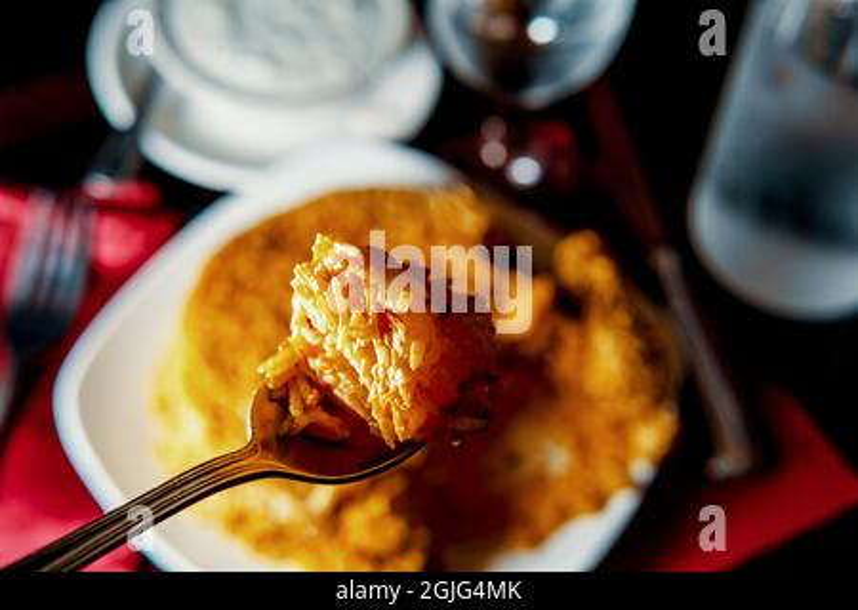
Input: How far does the white ceramic dish at pixel (145,336) lie from the point of view of this shot?
A. 46.6 inches
B. 28.7 inches
Output: B.
